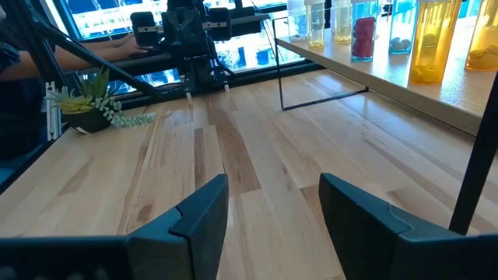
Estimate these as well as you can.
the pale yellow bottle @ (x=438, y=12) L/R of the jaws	right
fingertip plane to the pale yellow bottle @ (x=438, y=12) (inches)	3.3
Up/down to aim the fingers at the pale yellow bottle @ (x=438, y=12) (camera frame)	up
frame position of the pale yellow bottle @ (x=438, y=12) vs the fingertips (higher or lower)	higher
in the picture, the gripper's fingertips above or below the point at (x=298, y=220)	above
